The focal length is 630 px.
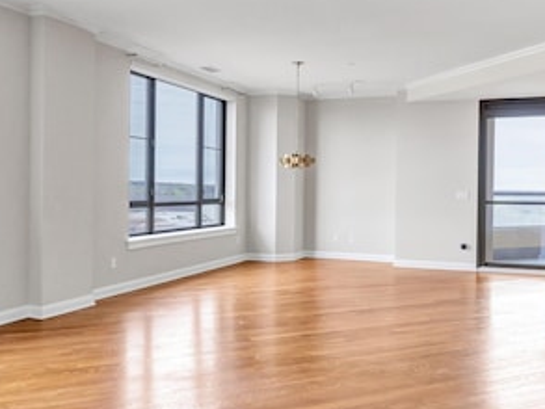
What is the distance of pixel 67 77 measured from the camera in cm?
632

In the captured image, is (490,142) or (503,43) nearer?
(503,43)

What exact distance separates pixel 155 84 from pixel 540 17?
4.76 meters

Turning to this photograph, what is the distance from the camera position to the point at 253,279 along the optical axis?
27.9 ft

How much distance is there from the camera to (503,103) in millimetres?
9201

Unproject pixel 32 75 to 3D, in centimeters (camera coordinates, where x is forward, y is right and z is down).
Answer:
(605, -218, -118)

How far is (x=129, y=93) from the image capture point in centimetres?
758

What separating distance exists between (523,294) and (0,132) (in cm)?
580

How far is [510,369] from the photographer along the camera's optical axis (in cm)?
425

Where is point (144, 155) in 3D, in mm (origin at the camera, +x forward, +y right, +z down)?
(8107, -1580, -610)

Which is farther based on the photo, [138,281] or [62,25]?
[138,281]

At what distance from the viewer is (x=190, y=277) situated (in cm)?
872

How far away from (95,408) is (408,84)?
7.18 meters

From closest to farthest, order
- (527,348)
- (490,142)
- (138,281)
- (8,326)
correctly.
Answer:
(527,348)
(8,326)
(138,281)
(490,142)

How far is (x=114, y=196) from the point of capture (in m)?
7.35

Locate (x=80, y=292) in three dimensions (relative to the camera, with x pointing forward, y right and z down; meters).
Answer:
(6.55, -1.91, 0.89)

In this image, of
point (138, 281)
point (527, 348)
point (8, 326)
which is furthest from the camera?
point (138, 281)

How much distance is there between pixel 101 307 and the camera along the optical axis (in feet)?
21.7

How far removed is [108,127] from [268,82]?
303 centimetres

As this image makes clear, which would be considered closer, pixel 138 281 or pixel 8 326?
pixel 8 326

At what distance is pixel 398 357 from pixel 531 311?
2433mm

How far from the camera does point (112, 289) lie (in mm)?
7330

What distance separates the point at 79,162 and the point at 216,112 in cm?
378
